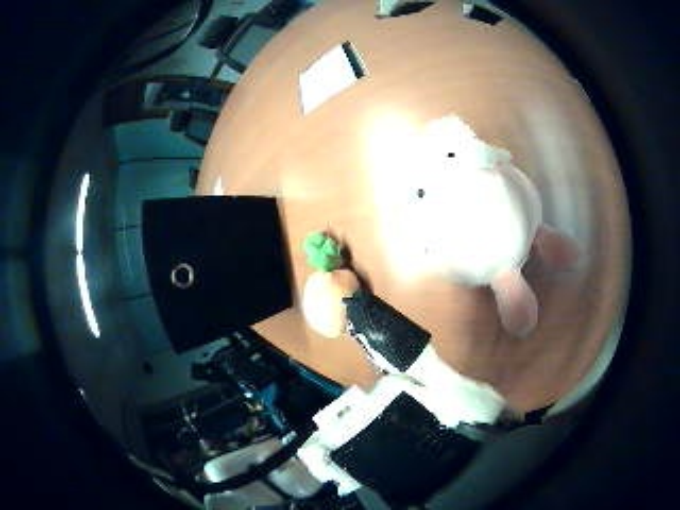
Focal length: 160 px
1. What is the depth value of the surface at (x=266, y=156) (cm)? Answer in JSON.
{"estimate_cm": 36.1}
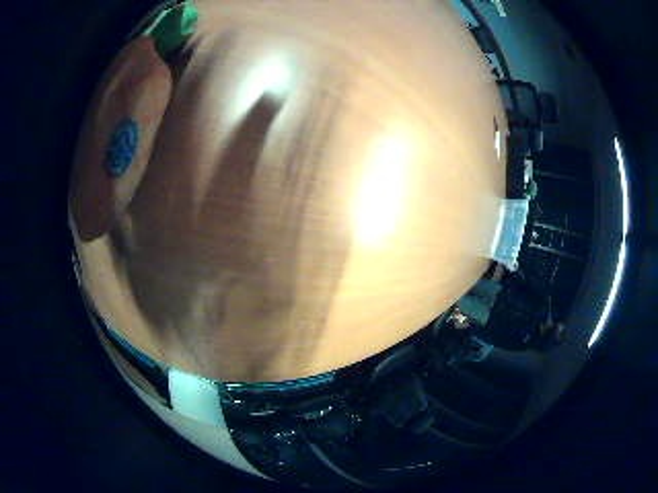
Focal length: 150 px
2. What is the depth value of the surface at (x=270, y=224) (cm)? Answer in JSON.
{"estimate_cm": 10.0}
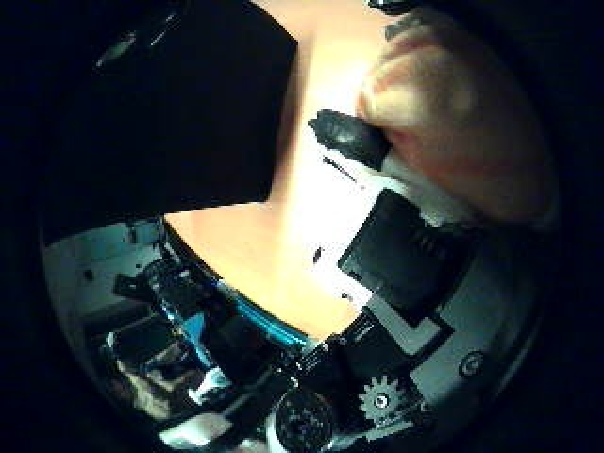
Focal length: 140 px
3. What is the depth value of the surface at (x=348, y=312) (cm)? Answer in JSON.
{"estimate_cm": 16.2}
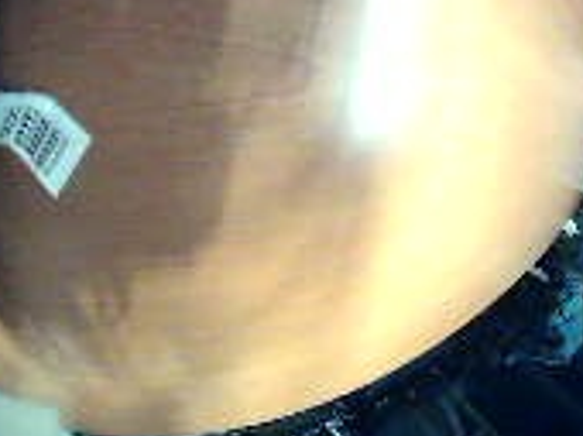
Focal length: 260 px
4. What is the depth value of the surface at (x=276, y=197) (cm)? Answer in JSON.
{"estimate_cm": 11.0}
